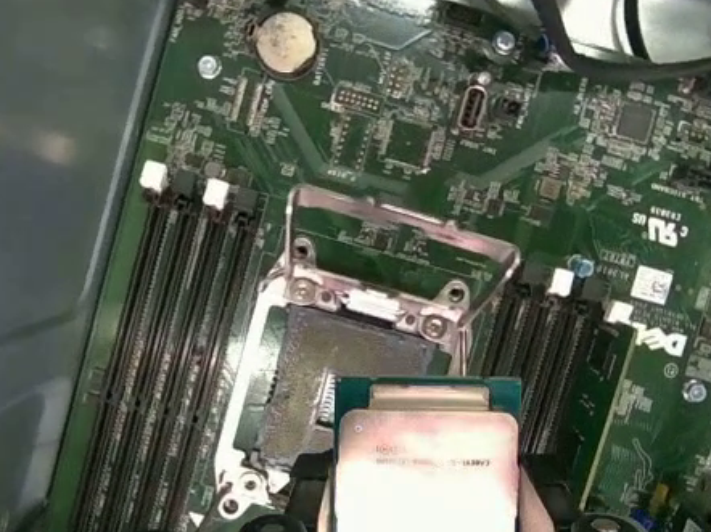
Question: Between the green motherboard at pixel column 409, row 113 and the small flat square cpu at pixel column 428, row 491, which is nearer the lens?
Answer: The small flat square cpu.

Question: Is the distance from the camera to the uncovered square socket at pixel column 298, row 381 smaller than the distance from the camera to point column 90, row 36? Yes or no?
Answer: No.

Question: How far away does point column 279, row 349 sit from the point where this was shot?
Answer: Around 0.227 m.

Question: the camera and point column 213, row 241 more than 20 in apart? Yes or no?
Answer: No.

